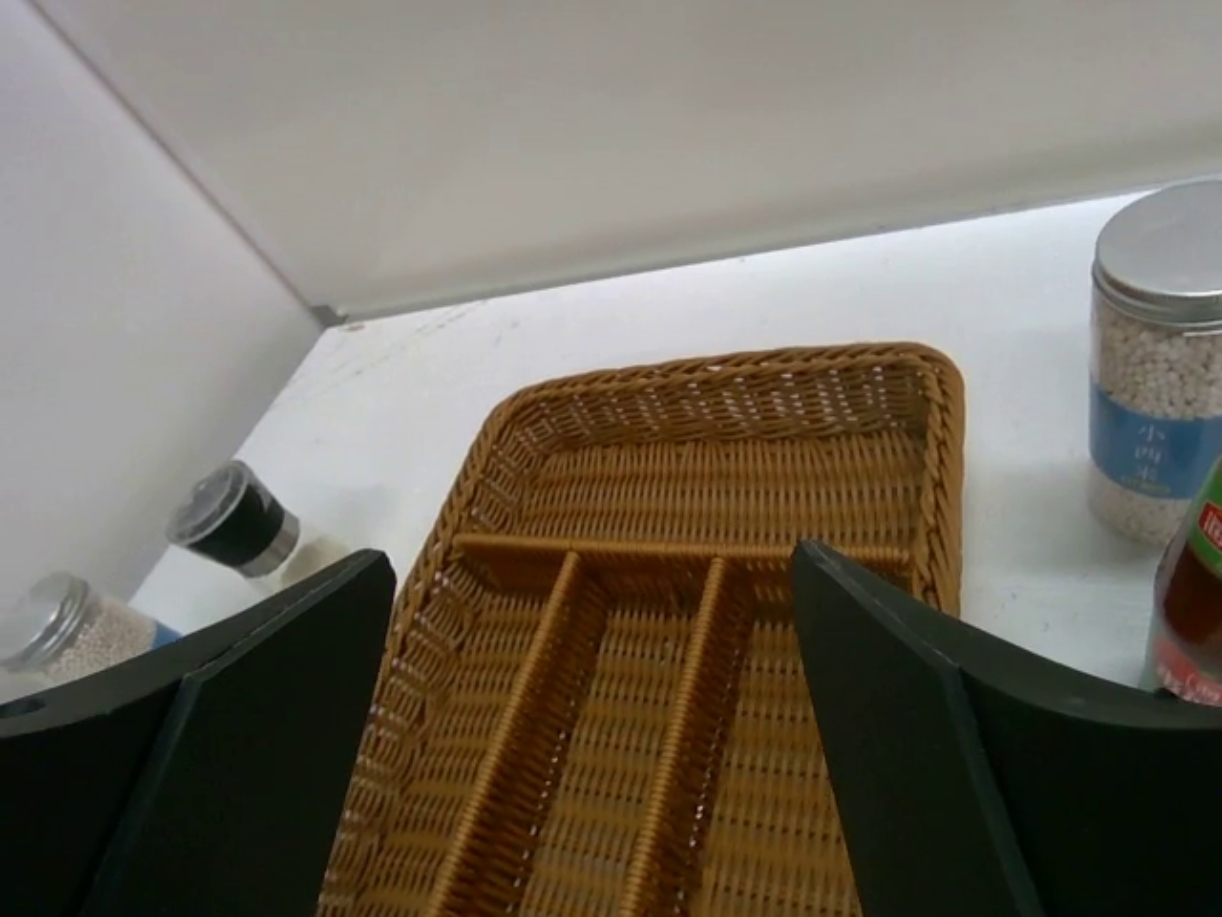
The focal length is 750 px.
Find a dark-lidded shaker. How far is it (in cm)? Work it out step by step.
Position in the image: (233, 520)
Edges: (193, 488), (275, 570)
Apparent size = √((275 − 193)² + (570 − 488)²) = 116 px
Actual size ≈ 7.1 cm
Distance = focal length × actual size / apparent size = 750 × 7.1 / 116 = 45.9 cm
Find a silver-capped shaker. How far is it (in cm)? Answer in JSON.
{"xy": [1156, 363], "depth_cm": 25.8}
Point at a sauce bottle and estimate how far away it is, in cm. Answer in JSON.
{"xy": [1194, 591], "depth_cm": 20.9}
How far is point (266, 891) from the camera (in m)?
0.095
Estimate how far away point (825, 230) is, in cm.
58.3
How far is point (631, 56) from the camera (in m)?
0.524
